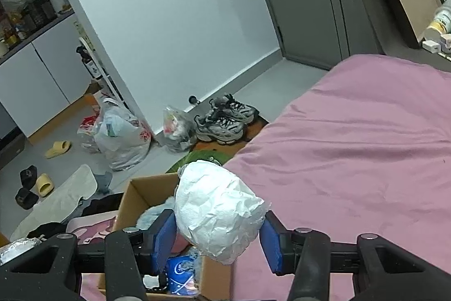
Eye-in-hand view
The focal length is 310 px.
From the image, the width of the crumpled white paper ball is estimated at 41 mm.
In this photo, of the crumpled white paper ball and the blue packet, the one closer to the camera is the crumpled white paper ball.
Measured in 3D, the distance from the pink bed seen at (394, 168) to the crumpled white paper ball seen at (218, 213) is 406 mm.
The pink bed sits 420 mm from the camera.
